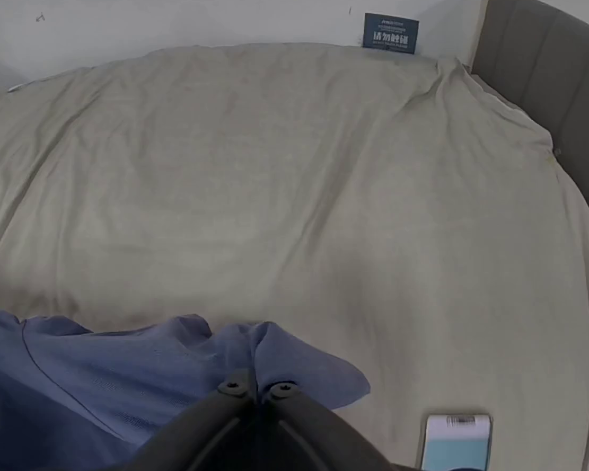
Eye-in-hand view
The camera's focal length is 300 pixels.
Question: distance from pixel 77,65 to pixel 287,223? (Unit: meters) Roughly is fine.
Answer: 1.18 meters

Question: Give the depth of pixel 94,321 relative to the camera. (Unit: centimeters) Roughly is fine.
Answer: 27 centimeters

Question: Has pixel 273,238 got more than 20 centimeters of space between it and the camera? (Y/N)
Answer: Y

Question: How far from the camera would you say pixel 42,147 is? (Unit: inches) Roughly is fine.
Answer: 18 inches

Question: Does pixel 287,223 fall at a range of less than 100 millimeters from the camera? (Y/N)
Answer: N

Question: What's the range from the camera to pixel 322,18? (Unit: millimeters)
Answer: 788 millimeters

